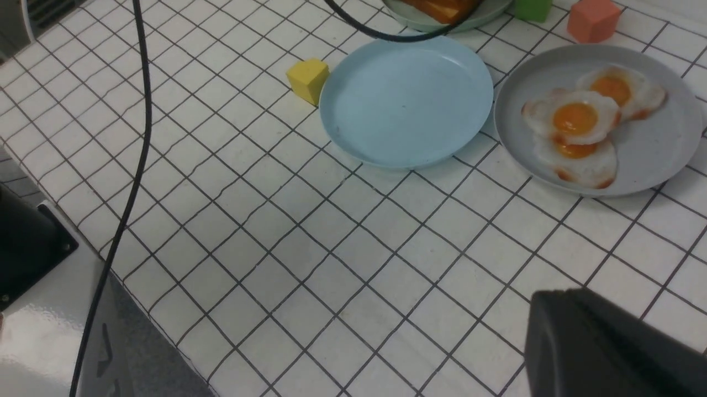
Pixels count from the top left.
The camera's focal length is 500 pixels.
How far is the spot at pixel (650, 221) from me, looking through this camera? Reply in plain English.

444 mm, roughly.

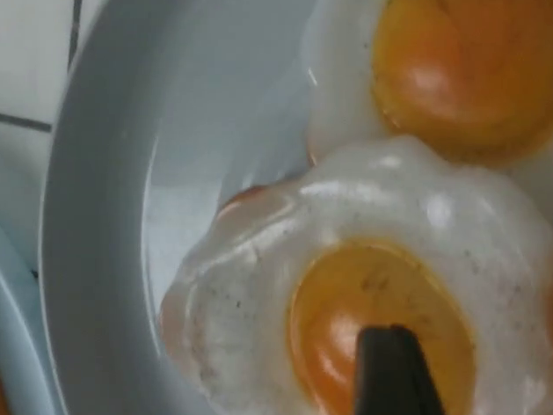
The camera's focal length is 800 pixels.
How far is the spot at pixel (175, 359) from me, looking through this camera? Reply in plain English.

189 mm, roughly.

